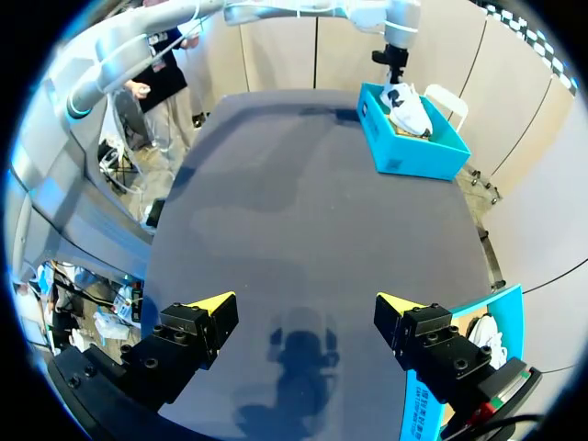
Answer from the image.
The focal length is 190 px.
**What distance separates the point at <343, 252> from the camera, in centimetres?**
41.8 centimetres

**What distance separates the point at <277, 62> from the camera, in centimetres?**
131.0 centimetres

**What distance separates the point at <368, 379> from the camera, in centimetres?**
28.9 centimetres

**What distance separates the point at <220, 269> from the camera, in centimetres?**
39.4 centimetres

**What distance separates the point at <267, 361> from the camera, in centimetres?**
31.0 centimetres

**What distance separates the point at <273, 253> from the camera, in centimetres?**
41.5 centimetres

